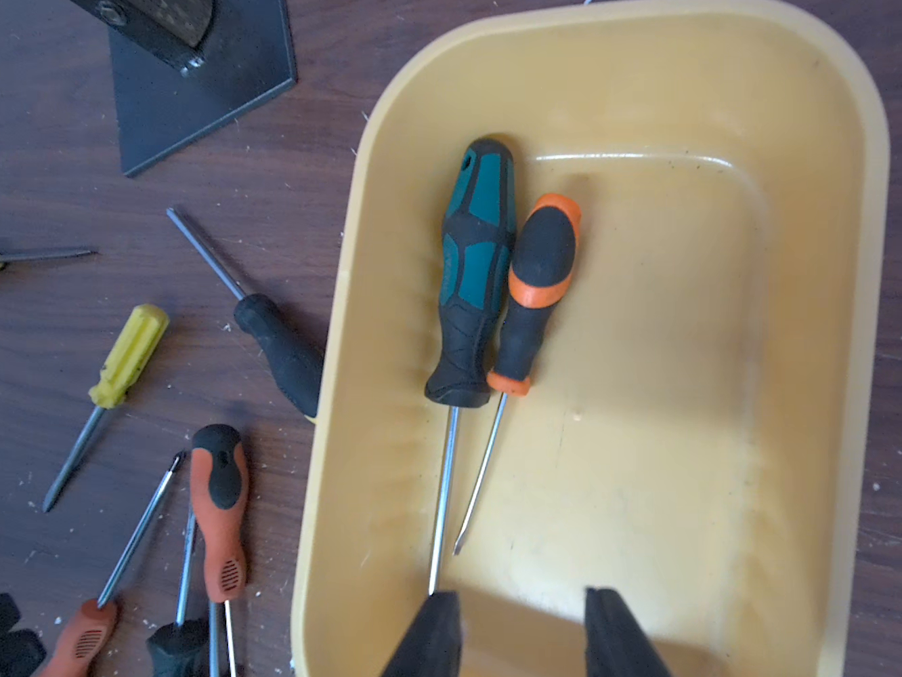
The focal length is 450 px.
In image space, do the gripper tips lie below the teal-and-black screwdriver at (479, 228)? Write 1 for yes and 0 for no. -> 1.
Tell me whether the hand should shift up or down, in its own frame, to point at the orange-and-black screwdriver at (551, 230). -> The gripper should go up.
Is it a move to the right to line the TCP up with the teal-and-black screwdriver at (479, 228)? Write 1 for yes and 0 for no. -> 0
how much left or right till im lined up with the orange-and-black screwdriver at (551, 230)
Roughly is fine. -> Something like 2 cm right.
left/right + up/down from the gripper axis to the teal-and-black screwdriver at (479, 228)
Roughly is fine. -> It's 1 cm left and 5 cm up in the gripper's frame.
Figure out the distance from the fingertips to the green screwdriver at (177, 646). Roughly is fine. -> About 24 cm straight-line.
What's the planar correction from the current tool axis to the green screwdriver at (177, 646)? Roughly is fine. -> The sideways and vertical offset from the gripper's axis to the green screwdriver at (177, 646) is 17 cm left and 15 cm down.
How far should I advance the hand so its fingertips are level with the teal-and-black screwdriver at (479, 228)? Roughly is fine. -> Approx. 13 cm.
